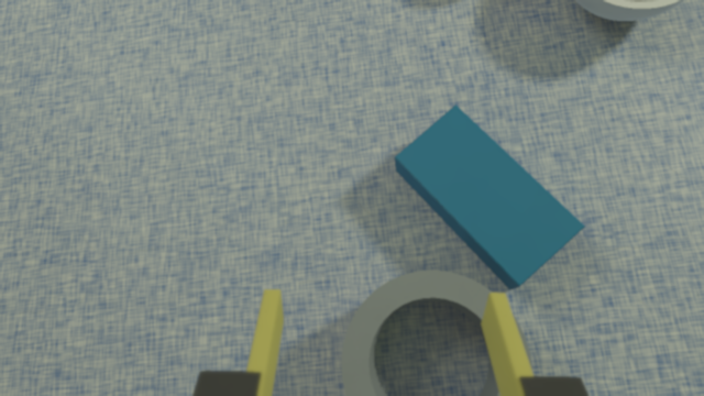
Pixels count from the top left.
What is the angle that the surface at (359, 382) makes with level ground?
About 0°.
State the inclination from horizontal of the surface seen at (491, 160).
About 0°.
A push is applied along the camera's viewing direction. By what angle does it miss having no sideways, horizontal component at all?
About 16°.
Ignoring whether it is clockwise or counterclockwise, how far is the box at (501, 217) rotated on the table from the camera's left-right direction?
About 50°.
